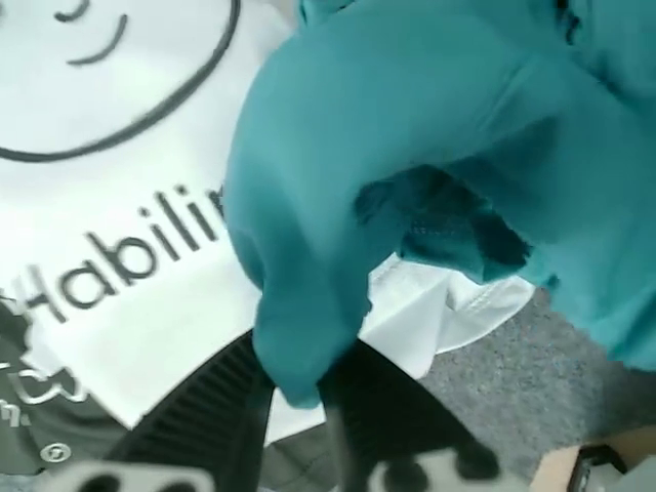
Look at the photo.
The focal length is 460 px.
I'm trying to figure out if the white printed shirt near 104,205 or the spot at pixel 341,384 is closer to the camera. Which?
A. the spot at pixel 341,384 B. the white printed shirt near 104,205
A. the spot at pixel 341,384
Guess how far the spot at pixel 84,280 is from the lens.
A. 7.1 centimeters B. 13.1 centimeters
B. 13.1 centimeters
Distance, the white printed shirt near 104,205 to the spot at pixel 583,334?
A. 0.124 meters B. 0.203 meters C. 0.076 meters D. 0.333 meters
B. 0.203 meters
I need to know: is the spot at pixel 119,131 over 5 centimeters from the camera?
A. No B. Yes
B. Yes
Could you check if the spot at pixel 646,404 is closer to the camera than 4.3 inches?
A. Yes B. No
B. No
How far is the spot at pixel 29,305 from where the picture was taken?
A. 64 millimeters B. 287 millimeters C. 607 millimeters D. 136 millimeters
D. 136 millimeters
